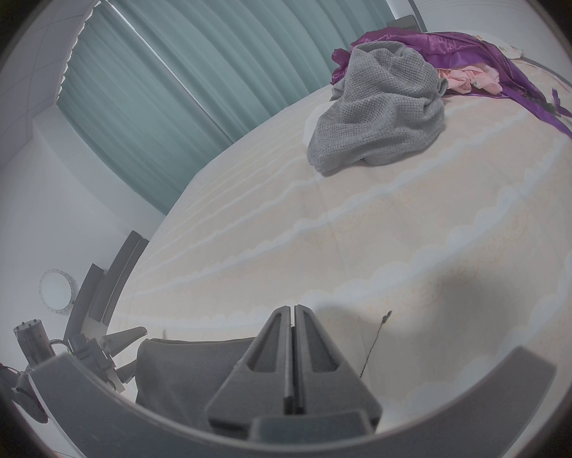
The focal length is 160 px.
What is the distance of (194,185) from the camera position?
0.883 meters

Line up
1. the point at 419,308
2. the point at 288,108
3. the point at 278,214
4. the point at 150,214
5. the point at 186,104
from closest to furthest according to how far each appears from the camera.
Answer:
the point at 419,308, the point at 278,214, the point at 288,108, the point at 186,104, the point at 150,214

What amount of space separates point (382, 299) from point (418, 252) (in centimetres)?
4.1

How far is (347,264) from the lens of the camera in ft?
0.390

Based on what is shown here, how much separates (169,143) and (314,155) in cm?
183.0

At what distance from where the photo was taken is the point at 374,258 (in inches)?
4.30

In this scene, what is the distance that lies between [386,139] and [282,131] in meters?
0.428

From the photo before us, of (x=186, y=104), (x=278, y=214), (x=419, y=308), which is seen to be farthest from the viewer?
(x=186, y=104)

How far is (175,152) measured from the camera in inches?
55.29

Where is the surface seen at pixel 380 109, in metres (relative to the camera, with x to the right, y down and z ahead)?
(0.093, -0.116, 0.123)

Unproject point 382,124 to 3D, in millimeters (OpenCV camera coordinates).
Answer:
(91, -98, 124)

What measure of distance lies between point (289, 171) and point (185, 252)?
0.273 meters

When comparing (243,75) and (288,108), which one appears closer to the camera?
(288,108)

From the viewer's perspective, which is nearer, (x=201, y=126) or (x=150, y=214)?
(x=201, y=126)

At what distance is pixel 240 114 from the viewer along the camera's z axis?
1.162 meters

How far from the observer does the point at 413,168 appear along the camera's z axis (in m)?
0.129

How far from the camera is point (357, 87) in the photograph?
136 millimetres

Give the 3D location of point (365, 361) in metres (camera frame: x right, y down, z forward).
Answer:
(0.046, 0.077, 0.074)

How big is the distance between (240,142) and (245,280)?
3.207 ft

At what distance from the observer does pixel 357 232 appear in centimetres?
13.0

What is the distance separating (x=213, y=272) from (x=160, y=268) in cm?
29.2

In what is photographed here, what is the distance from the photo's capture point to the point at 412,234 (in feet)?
0.330

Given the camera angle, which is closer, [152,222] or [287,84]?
[287,84]
